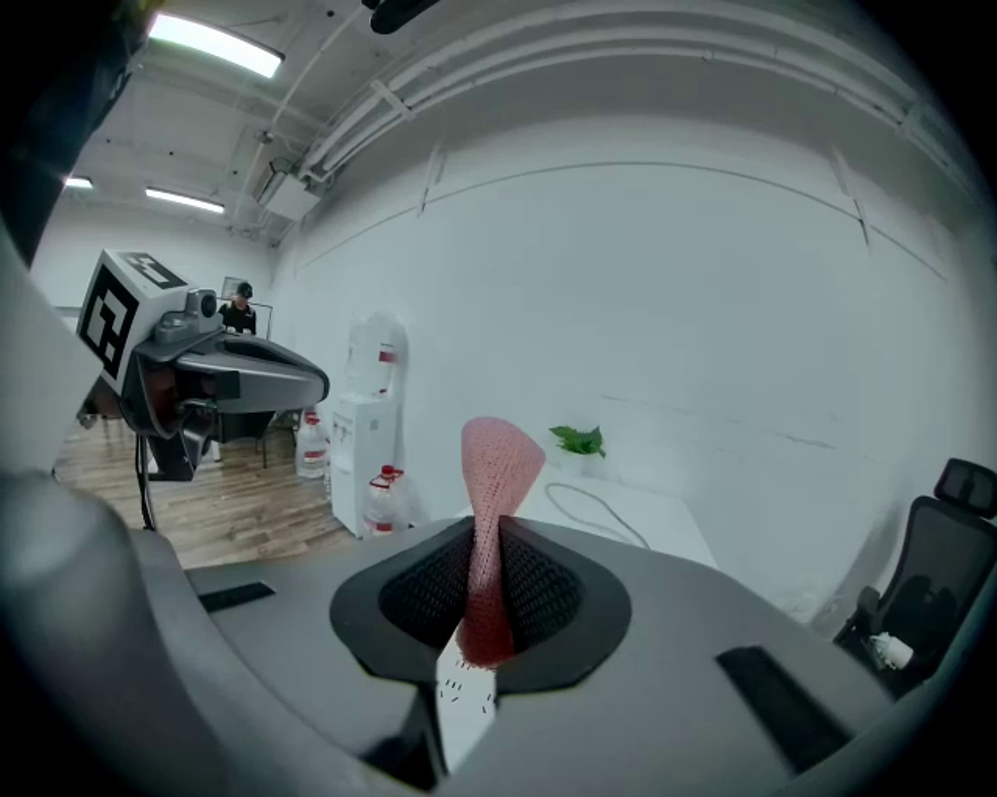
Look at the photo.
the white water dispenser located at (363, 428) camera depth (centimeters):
119
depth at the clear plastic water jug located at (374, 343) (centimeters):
121
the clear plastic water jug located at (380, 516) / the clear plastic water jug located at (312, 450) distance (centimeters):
111
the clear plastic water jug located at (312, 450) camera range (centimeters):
169
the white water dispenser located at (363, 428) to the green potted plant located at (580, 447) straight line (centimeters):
109
